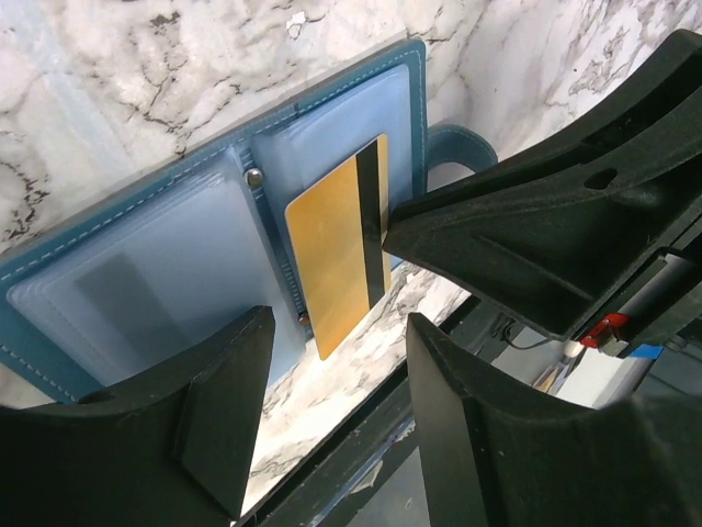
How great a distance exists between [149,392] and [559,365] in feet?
2.513

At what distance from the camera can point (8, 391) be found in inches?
4.47

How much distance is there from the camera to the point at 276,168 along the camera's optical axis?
13.0 cm

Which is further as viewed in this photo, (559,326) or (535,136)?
(535,136)

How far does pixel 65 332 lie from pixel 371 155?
108mm

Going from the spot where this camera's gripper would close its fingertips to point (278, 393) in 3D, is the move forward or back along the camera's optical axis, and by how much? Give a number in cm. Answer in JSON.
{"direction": "forward", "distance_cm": 5.4}

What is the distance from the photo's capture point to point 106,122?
10.0 centimetres

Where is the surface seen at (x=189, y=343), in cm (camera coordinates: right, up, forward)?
(-5.1, -2.3, 13.3)

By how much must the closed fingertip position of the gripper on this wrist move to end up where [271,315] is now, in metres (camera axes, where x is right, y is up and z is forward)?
(-0.022, 0.002, 0.000)

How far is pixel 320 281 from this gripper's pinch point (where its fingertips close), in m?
0.020

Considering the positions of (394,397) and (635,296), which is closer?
(635,296)

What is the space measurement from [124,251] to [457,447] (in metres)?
0.089

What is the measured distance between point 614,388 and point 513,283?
267.5 centimetres

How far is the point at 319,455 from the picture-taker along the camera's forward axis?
28.1cm

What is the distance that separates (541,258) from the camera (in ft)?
0.519

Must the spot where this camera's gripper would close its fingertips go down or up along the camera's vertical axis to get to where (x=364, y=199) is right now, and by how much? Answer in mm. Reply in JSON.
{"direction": "up", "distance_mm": 45}

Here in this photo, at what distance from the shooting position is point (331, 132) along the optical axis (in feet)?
0.450

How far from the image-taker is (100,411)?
0.196 ft

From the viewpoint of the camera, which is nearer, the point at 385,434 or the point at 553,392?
the point at 385,434

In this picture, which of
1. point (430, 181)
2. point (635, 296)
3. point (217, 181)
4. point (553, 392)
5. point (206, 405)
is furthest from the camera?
point (553, 392)

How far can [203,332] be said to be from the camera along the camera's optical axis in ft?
0.443

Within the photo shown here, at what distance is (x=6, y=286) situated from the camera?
0.318 ft

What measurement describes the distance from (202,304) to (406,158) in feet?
0.315

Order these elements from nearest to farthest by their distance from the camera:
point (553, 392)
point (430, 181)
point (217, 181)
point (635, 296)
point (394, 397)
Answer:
point (217, 181) < point (635, 296) < point (430, 181) < point (394, 397) < point (553, 392)

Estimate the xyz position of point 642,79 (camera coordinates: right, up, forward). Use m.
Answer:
(0.098, 0.064, 0.145)

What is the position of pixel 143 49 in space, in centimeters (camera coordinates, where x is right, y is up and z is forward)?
(-4.9, 5.1, 9.8)

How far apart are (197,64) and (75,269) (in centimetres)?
5.9
